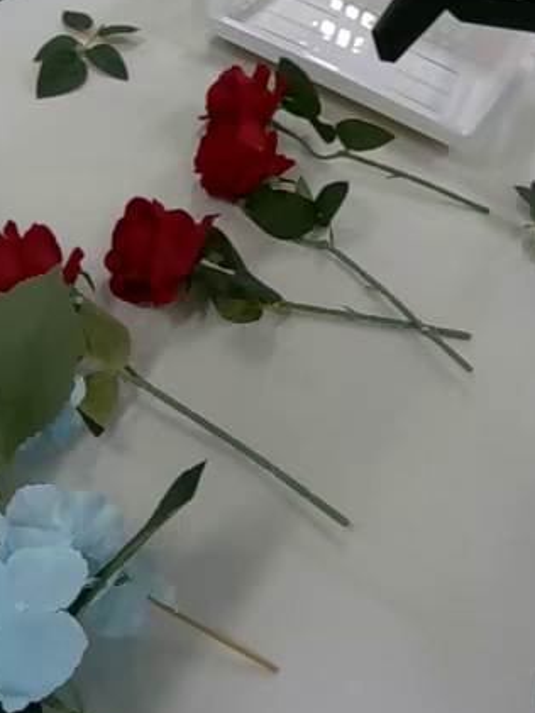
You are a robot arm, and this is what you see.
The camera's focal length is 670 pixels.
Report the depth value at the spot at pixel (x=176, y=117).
65.7 cm.
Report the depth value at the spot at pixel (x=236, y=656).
39.8 cm.
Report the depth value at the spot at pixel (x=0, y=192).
54.6 cm.
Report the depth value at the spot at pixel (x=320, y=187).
65.0 cm.
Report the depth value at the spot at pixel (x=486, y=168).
74.0 cm.
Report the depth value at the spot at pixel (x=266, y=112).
60.4 cm.
